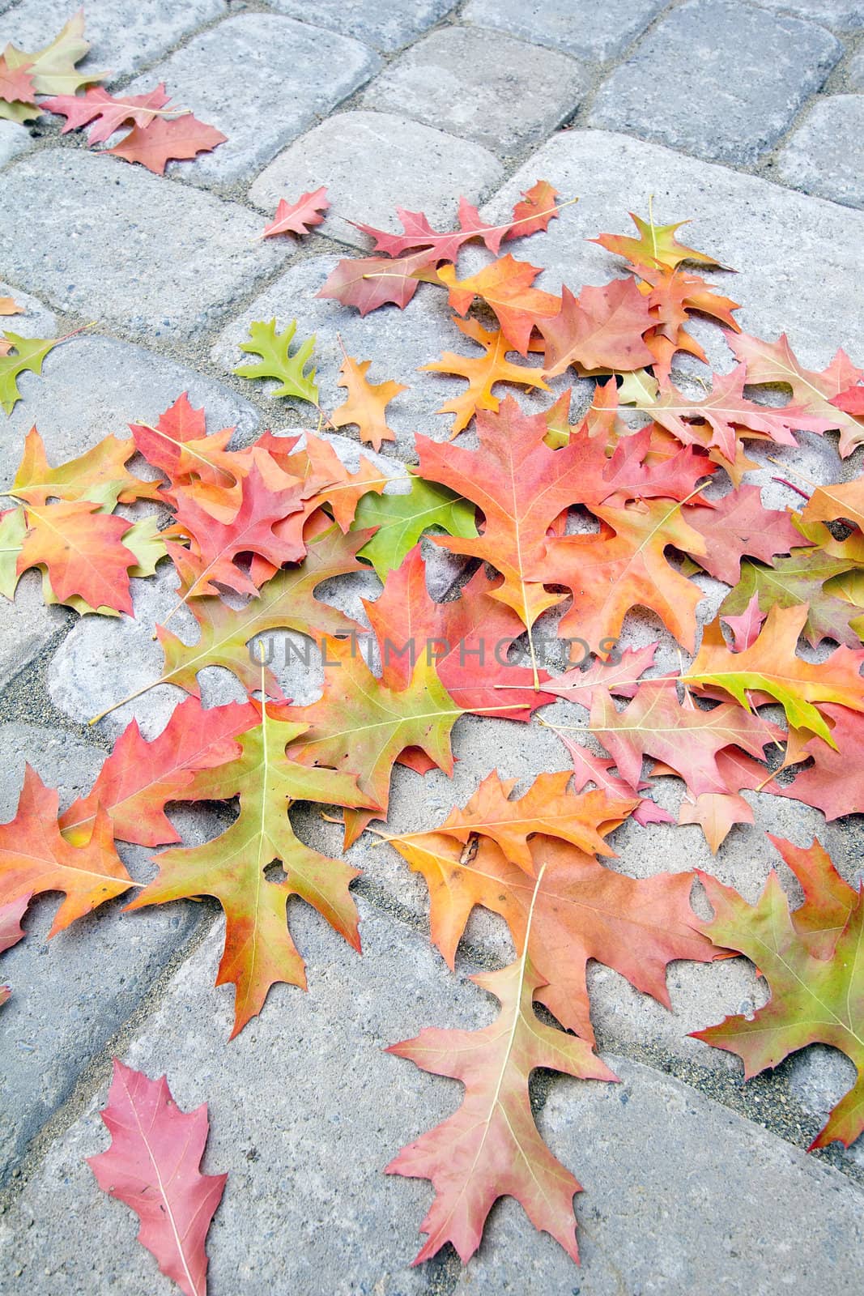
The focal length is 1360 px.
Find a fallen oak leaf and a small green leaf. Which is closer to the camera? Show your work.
Fallen oak leaf: at (254, 853), depth ≈ 51.1 cm
Small green leaf: at (410, 522), depth ≈ 60.8 cm
Compare the depths: 51.1 < 60.8
Answer: fallen oak leaf
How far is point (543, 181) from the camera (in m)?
0.772
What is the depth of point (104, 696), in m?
0.570
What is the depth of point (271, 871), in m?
0.519
